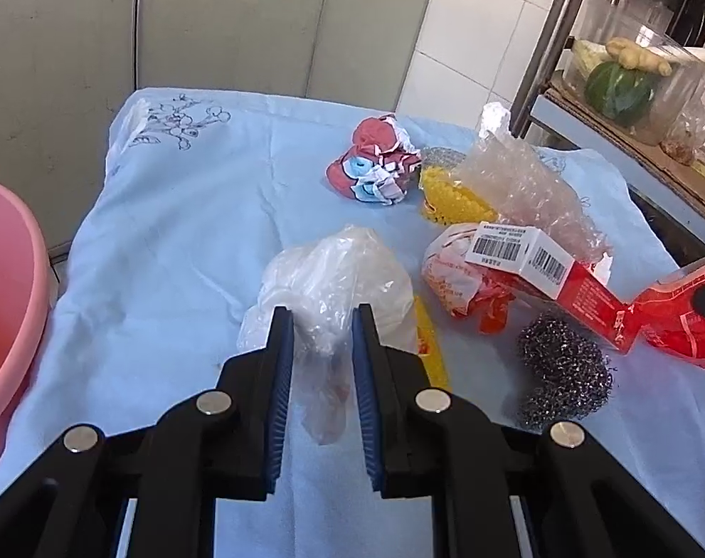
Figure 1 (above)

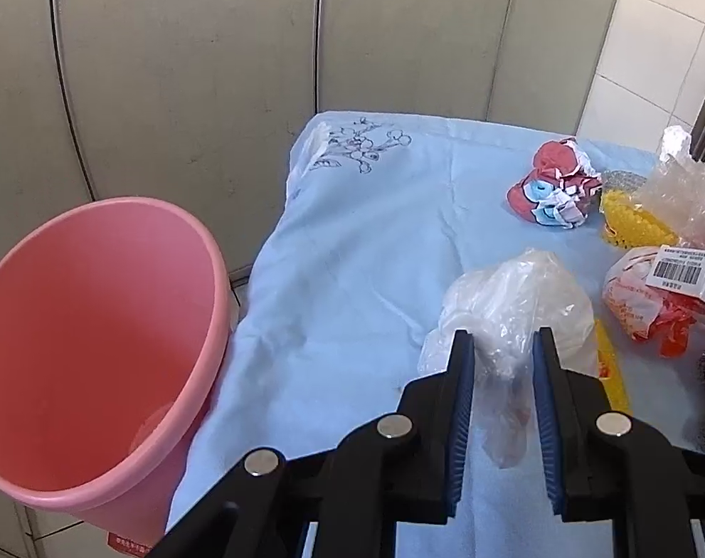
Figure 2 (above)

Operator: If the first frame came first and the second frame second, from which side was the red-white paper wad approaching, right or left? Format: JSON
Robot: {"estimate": "left"}
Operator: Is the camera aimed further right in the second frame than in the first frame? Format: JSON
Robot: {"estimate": "no"}
